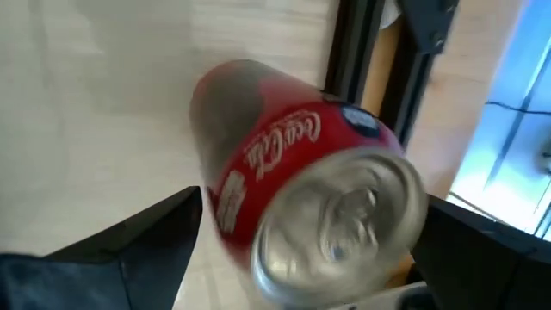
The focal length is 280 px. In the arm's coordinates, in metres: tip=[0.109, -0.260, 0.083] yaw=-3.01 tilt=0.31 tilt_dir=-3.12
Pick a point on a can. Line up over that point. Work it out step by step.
Can: at (316, 192)
Where the gripper would land: (300, 201)
Error right in the image ≈ -0.010 m (measured parallel to the ground, though from here the point appears right of the landing spot)
Error up in the image ≈ 0.024 m
Image right, in the arm's axes = (cos(yaw), sin(yaw)) = (cos(-3.01), sin(-3.01)) = (-0.991, -0.131)
Image up, in the arm's axes = (-sin(yaw), cos(yaw)) = (0.131, -0.991)
Move = error right * image right + error up * image up = -0.010 * (-0.991, -0.131) + 0.024 * (0.131, -0.991) = (0.013, -0.022) m
Target = tip + move = (0.109, -0.260) + (0.013, -0.022) = (0.122, -0.282) m
Distance to move = sqrt(0.013^2 + (-0.022)^2) = 0.026 m
Lined up to begin with (within 0.02 m)? 0.026 >= 0.02, so no
